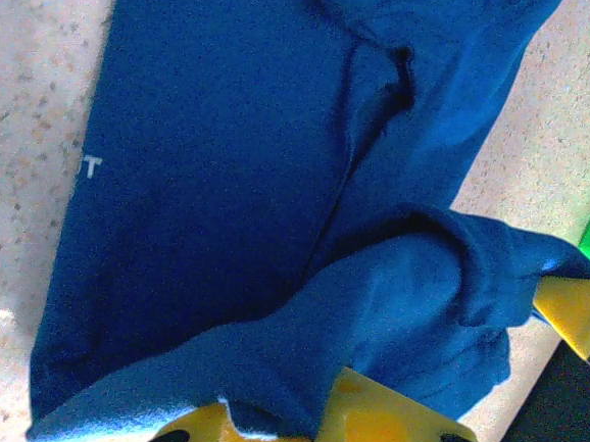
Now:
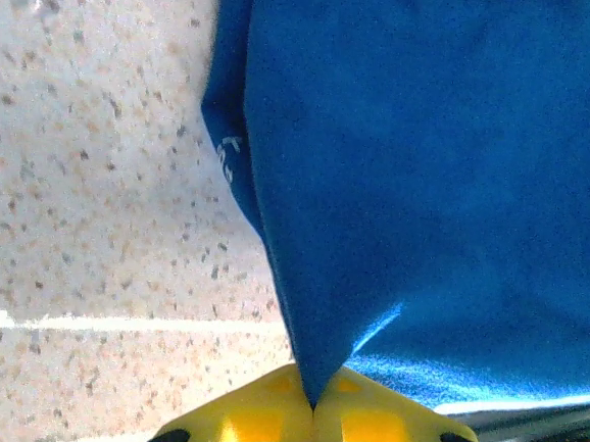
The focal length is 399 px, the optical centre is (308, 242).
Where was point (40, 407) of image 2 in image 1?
out of view
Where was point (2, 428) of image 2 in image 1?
out of view
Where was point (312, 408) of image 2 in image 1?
on the gripper
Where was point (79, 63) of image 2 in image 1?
out of view
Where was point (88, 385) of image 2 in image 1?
out of view
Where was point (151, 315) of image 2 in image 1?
out of view
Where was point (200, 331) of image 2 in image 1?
out of view
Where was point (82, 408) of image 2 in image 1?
out of view
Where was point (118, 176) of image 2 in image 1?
out of view
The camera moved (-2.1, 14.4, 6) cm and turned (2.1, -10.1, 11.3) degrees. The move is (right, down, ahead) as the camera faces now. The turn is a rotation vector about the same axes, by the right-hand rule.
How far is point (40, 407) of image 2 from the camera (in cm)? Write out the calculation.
Match in image 1: out of view, so can't triangulate
Depth by eye: about 13.4 cm
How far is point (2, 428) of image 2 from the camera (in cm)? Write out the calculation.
Match in image 1: out of view, so can't triangulate
Depth by eye: about 12.9 cm
